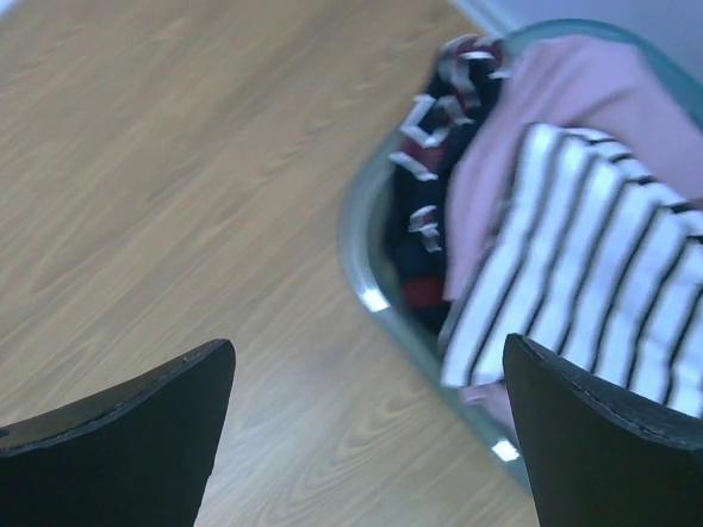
Input: If the hand keeps moving straight where it points, how far until the fingertips are level with the pink cloth located at (573, 81), in inches? Leave out the unit.
Output: 7.5
Input: What side-to-side motion aligns the claw with the striped fabric located at (604, 267), in inches? Leave out the unit. Count right as positive.
Output: 4.8
Input: Relative to the hand, does the pink cloth located at (573, 81) fall on the left or right?
Output: right
Input: How far must the end effector move forward until its tips are level with the striped fabric located at (604, 267), in inches? Leave out the unit.
Output: 3.4
